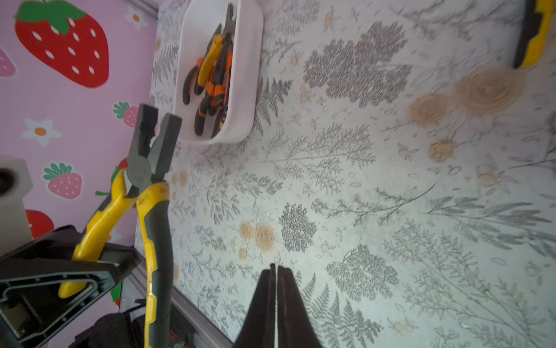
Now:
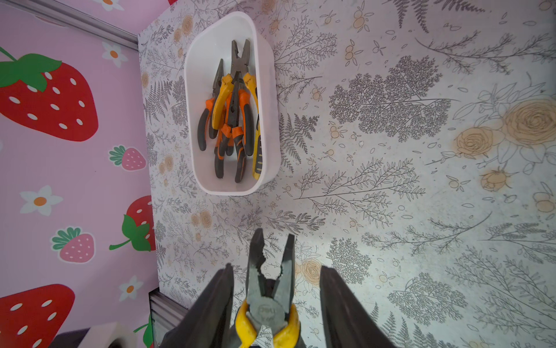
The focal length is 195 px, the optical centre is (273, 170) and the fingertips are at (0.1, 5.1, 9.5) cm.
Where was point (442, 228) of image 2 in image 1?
[385, 199]
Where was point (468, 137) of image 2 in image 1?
[423, 105]
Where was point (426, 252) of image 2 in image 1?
[368, 222]
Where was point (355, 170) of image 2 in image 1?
[316, 135]
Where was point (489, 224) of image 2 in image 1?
[431, 196]
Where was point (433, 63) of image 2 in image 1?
[401, 29]
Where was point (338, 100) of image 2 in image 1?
[312, 65]
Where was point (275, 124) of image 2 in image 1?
[253, 85]
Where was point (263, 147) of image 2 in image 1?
[230, 99]
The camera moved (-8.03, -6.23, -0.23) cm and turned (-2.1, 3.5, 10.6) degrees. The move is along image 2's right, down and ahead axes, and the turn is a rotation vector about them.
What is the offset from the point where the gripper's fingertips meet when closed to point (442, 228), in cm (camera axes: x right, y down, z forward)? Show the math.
Match in image 1: (385, 199)
Lens distortion: small
With the camera's turn undone = (385, 199) rotated by (2.1, -3.5, -10.6) degrees = (372, 172)
Parallax in x = 372 − 442 = -70 px
Pixels from centre = 372 − 273 = 99 px
Depth = (focal length × move right − pixels from centre × move ahead) ÷ parallax = (195 × (-8.03) − 99 × (-0.23)) ÷ (-70) = (-1565.85 − (-22.77)) ÷ (-70) = -1543.08 ÷ (-70) = 22.0 cm
Right of the camera ≈ 19.0 cm
Down from the camera ≈ 6.2 cm
From the fingertips = (right, down, depth) − fingertips = (19.0, 6.2, 22.0) − (0.1, 5.1, 9.5) = (18.9, 1.1, 12.5) cm
Between the fingers? no
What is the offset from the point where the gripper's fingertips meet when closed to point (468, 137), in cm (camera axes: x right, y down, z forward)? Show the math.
Match in image 1: (423, 105)
Lens distortion: small
With the camera's turn undone = (423, 105) rotated by (2.1, -3.5, -10.6) degrees = (393, 75)
Parallax in x = 393 − 468 = -75 px
Pixels from centre = 393 − 273 = 120 px
Depth = (focal length × move right − pixels from centre × move ahead) ÷ parallax = (195 × (-8.03) − 120 × (-0.23)) ÷ (-75) = (-1565.85 − (-27.6)) ÷ (-75) = -1538.25 ÷ (-75) = 20.5 cm
Right of the camera ≈ 20.6 cm
Down from the camera ≈ -3.2 cm
From the fingertips = (right, down, depth) − fingertips = (20.6, -3.2, 20.5) − (0.1, 5.1, 9.5) = (20.5, -8.3, 11.0) cm
Between the fingers? no
